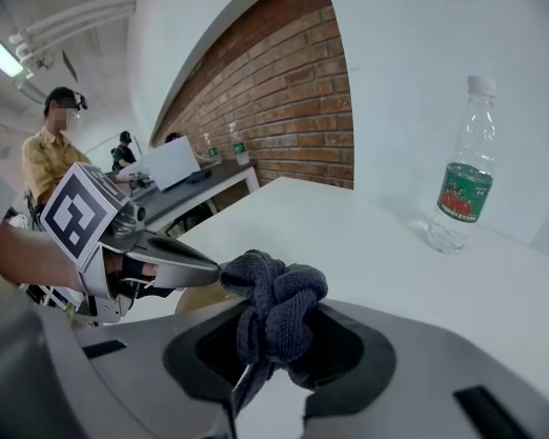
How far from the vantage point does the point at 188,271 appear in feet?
0.507

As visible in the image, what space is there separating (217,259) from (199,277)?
0.112 meters

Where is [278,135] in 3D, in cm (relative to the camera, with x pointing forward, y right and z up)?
(63.8, 1.4, 36.4)

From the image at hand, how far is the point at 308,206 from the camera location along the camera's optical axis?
1.097ft

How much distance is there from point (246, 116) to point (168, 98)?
1001 millimetres

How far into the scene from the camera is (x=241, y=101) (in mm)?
662

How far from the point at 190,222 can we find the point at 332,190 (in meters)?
2.086

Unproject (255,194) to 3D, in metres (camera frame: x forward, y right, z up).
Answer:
(0.448, -0.056, 0.072)

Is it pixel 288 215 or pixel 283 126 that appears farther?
pixel 283 126

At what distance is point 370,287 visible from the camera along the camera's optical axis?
0.540ft

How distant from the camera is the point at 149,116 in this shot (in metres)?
1.675

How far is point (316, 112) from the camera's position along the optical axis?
46.7 cm

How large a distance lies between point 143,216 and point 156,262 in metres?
0.071

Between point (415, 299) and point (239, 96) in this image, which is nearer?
point (415, 299)

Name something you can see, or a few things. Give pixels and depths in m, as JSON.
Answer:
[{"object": "bunched dark cloth", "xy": [279, 292], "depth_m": 0.086}]

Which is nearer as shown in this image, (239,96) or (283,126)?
(283,126)

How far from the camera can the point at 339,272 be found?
19.6 cm

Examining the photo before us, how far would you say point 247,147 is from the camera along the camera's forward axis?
2.726 ft
